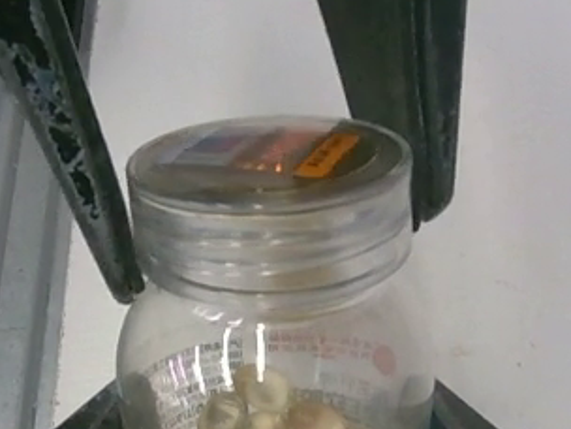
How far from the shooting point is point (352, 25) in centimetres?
11.8

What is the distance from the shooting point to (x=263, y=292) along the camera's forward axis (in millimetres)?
93

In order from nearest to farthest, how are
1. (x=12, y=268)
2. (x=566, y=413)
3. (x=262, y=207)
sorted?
(x=262, y=207), (x=566, y=413), (x=12, y=268)

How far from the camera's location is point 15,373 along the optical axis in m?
0.37

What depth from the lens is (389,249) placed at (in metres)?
0.10

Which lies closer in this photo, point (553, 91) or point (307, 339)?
point (307, 339)

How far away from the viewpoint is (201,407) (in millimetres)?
99

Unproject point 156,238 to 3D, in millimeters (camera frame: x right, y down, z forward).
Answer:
(-17, 3, 96)

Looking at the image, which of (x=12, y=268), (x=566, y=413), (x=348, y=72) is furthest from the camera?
(x=12, y=268)

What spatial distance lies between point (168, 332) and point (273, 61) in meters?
0.37

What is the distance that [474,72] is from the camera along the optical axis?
42.9cm

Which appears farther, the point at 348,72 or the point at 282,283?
the point at 348,72

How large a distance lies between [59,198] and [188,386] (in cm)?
35.2

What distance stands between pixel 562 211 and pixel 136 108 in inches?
9.90

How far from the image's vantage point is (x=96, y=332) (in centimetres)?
37.6

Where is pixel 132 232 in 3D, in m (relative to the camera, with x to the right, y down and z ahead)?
(-0.022, 0.003, 0.104)

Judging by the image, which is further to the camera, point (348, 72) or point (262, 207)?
point (348, 72)

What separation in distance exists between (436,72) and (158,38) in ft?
1.30

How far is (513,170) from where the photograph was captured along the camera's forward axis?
391mm

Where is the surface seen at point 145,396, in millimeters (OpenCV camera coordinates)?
(-20, 26, 104)

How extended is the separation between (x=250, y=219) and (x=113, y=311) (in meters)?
0.31

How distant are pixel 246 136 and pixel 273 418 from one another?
0.134 ft

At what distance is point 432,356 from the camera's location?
1.127ft
